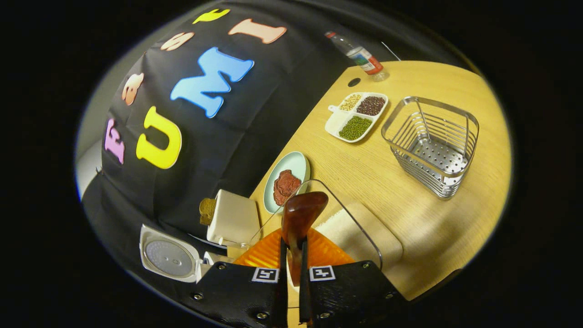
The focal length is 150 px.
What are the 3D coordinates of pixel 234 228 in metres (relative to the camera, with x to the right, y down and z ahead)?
(-0.171, 0.204, 0.368)

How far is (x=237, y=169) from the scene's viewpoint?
2.226 feet

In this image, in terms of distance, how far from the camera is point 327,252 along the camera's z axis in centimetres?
8.9

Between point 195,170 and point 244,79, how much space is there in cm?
54.5

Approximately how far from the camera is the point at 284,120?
24.37 inches

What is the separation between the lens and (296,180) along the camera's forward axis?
398mm

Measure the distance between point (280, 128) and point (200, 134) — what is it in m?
0.378

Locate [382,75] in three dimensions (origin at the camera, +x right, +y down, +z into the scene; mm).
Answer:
(234, -271, 254)

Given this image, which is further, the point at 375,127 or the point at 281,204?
the point at 281,204

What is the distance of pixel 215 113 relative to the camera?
54.0 cm

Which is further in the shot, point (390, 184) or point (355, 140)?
point (355, 140)

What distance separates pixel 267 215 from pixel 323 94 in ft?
2.008

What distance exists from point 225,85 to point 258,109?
0.200 m

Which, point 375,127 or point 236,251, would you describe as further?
point 236,251

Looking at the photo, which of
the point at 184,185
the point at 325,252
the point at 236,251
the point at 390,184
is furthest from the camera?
the point at 184,185

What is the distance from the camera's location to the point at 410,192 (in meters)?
0.168

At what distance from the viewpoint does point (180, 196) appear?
63.8cm

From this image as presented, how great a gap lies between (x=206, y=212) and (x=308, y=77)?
72.3cm

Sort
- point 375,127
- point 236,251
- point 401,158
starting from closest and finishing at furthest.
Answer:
1. point 401,158
2. point 375,127
3. point 236,251

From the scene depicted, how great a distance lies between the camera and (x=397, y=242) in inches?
5.60

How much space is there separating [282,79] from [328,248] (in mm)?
659

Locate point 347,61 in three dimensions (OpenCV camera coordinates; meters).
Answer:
(0.270, -0.593, 0.503)

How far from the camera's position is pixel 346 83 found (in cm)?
45.2
